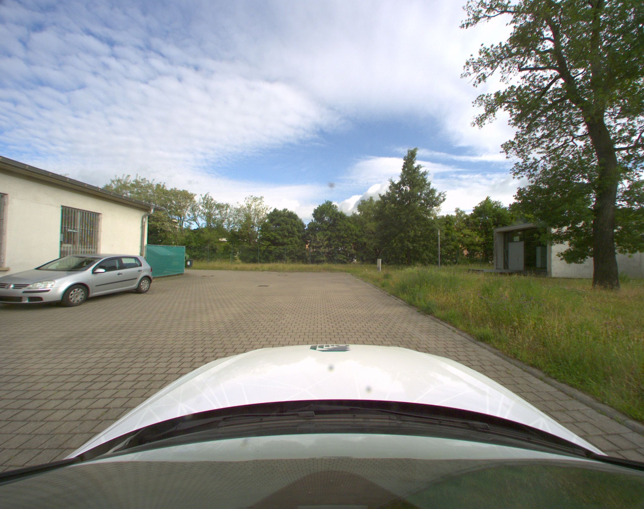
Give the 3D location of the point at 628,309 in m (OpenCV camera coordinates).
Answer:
(7.09, 1.30, 5.66)

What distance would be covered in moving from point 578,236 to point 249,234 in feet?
128

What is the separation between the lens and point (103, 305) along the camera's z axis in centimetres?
701

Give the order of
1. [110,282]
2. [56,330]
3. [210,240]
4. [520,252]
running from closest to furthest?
[56,330] < [110,282] < [520,252] < [210,240]

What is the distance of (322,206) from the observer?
41727 millimetres

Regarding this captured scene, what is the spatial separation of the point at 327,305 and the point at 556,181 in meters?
12.0

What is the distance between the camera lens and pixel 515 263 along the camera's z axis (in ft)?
74.2

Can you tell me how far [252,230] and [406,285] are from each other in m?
36.3

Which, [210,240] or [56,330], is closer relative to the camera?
[56,330]

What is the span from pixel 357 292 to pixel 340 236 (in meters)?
29.8

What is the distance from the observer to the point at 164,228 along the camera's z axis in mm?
37061

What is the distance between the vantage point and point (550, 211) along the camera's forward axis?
11.2 metres

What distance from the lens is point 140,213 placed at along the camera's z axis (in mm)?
13005

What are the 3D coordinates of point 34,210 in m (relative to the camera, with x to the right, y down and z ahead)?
(-9.89, -1.44, 8.17)

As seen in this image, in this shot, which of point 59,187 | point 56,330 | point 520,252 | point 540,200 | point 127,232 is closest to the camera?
point 56,330

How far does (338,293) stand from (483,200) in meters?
45.9

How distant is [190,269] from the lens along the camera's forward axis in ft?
73.5

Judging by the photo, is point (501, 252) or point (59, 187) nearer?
point (59, 187)

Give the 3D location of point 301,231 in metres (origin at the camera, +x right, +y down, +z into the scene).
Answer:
(-4.27, -3.78, 42.15)

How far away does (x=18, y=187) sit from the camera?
25.3ft

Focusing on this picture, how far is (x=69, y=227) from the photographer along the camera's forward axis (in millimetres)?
9340

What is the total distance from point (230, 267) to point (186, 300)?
16.1 m

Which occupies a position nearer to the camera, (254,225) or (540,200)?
(540,200)
